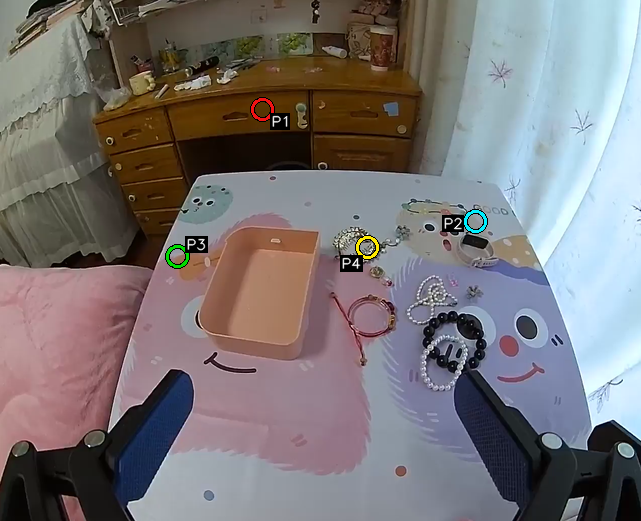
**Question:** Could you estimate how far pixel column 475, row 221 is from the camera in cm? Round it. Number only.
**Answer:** 52

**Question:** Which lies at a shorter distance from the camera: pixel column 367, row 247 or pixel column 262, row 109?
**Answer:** pixel column 367, row 247

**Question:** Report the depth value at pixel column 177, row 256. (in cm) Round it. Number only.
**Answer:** 48

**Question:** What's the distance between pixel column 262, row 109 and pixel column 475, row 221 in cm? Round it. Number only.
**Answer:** 73

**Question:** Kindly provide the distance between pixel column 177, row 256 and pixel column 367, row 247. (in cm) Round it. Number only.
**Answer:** 31

